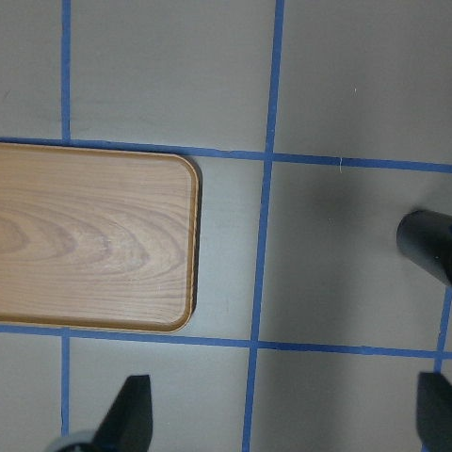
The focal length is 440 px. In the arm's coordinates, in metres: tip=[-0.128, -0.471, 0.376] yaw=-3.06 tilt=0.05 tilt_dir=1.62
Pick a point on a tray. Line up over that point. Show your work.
Tray: at (66, 235)
Spot straight below the gripper: (258, 227)
Offset right in the picture ~ -0.234 m
Offset up in the picture ~ -0.008 m
Picture right, in the arm's axes = (cos(yaw), sin(yaw)) = (cos(-3.06), sin(-3.06)) = (-0.997, -0.082)
Picture up, in the arm's axes = (-sin(yaw), cos(yaw)) = (0.082, -0.997)
Move = offset right * picture right + offset up * picture up = -0.234 * (-0.997, -0.082) + (-0.008) * (0.082, -0.997) = (0.233, 0.027) m
Goal = tip + move = (-0.128, -0.471) + (0.233, 0.027) = (0.105, -0.444) m
Distance to move = sqrt(0.233**2 + 0.027**2) = 0.235 m
Lined up to begin with (within 0.02 m)? 0.235 >= 0.02, so no
